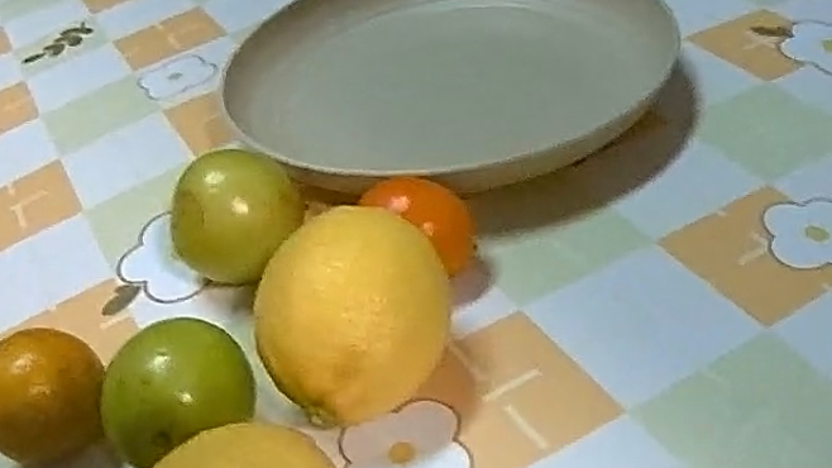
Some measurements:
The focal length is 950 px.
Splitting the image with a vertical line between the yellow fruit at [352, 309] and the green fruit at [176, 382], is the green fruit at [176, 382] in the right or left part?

left

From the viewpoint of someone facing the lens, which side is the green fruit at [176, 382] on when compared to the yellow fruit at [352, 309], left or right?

right

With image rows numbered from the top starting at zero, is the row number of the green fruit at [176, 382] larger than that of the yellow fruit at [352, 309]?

yes

